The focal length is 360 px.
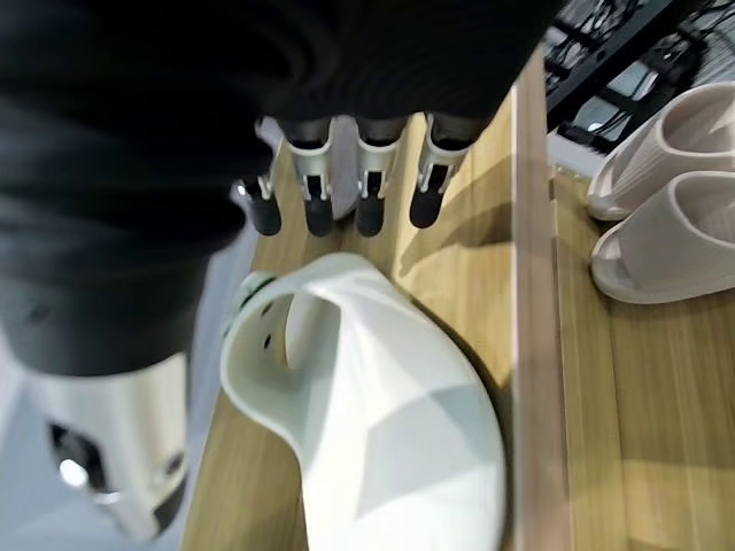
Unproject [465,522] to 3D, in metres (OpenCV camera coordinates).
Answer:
(0.030, 0.061, 0.096)

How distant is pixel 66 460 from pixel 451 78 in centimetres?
9.8

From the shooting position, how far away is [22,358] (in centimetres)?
5.7

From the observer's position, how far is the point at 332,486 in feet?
0.405

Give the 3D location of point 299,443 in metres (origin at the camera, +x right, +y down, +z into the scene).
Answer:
(-0.020, 0.058, 0.139)

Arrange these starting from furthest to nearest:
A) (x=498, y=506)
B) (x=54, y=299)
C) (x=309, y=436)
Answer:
(x=309, y=436) → (x=498, y=506) → (x=54, y=299)

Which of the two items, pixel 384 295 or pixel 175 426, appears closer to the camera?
pixel 175 426

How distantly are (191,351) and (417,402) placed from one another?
0.066 m

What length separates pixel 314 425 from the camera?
13.7cm

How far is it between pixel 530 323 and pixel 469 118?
0.074 meters

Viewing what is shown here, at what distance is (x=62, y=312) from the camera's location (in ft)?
0.175

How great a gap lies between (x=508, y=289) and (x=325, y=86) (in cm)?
9.2

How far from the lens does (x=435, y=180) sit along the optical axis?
0.404 ft

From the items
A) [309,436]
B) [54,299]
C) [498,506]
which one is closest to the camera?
[54,299]

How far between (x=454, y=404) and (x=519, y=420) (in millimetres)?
21

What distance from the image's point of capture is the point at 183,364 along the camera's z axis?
69 millimetres

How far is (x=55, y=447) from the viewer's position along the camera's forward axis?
63mm

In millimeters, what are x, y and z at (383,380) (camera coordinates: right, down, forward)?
(10, 28, 114)

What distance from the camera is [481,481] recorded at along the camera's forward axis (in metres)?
0.097

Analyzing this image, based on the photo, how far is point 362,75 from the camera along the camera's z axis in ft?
0.205

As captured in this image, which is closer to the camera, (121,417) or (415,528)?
(121,417)

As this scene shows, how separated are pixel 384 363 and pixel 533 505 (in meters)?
0.057

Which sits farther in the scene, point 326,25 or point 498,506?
point 498,506
